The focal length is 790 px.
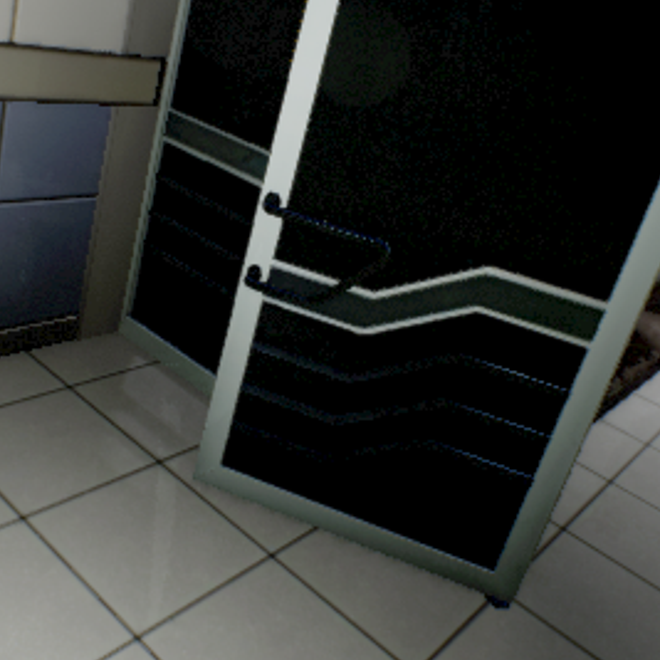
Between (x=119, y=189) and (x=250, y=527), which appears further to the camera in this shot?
(x=119, y=189)

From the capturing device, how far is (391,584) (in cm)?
238

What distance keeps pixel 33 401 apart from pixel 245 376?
826 mm

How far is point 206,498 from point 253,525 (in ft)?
0.57

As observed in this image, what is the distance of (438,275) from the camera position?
2.14m

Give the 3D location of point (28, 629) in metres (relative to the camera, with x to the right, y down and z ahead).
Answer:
(-0.72, 0.70, 1.87)

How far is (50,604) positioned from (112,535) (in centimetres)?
30

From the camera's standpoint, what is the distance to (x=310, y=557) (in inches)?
93.7

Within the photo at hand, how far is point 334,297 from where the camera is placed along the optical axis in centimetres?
221

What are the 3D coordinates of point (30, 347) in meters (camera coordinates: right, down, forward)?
(-1.15, 0.06, 2.95)

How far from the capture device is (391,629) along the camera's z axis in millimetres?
2224

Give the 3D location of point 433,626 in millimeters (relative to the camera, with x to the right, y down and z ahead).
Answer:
(272, 805, 2279)

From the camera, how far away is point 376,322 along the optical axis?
86.9 inches

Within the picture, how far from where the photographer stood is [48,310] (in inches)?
116

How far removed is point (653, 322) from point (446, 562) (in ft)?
6.67

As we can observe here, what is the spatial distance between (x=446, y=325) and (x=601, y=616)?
1.06 meters

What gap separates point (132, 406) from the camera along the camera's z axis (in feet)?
9.22

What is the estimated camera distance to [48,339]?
3000mm

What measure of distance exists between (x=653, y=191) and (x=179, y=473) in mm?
1607
